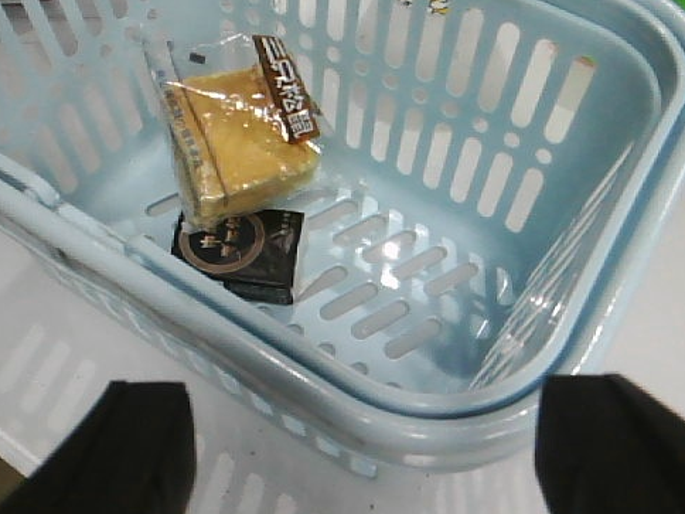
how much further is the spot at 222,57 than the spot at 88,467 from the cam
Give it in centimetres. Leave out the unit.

31.2

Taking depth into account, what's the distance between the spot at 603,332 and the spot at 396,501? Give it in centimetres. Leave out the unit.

19.2

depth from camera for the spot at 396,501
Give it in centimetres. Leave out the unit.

36.2

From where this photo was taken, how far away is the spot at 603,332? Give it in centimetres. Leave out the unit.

20.8

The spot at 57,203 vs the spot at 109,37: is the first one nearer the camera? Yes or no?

Yes.

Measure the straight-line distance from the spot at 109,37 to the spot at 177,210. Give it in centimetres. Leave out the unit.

10.9

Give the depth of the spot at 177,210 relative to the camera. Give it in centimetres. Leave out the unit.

44.3

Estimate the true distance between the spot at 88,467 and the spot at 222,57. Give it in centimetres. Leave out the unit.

34.4

